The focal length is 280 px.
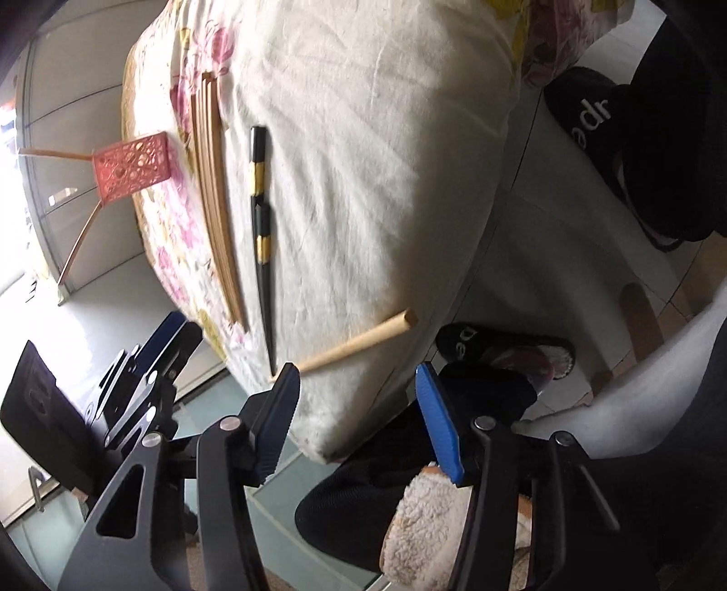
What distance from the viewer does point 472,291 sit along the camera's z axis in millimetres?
416

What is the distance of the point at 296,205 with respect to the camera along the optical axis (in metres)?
0.122

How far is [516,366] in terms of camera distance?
38.2 cm

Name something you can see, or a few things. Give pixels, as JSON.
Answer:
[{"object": "pink holder", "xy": [131, 170]}]

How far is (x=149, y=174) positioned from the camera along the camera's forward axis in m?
0.248

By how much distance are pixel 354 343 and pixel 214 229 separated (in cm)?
14.4

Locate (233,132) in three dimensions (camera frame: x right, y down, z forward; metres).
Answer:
(-0.072, -0.096, 0.129)

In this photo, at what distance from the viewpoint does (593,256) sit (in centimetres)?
27.1

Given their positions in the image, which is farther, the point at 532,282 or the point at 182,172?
the point at 532,282

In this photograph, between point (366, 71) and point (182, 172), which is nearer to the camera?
point (366, 71)

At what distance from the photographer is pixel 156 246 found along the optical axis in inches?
16.79

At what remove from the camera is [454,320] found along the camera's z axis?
45.9 cm

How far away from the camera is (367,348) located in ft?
0.448

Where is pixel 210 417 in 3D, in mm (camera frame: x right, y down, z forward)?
(-310, 245, 493)

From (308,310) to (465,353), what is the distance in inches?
13.66

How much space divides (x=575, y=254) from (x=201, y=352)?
753mm

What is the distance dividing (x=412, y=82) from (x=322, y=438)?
10.90 inches

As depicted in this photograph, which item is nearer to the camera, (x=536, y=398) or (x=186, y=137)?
(x=186, y=137)
